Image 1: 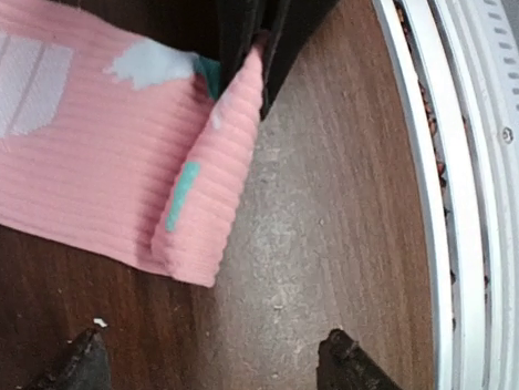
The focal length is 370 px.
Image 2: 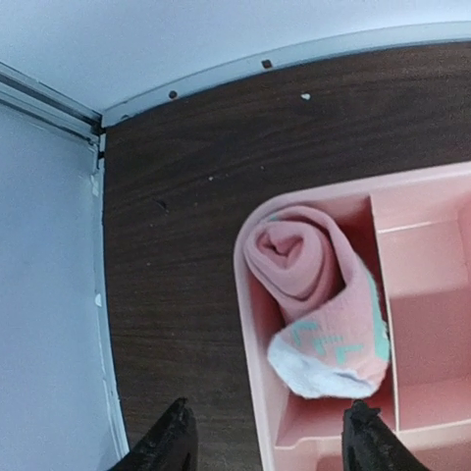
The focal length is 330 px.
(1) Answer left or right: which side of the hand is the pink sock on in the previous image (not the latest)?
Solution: Left
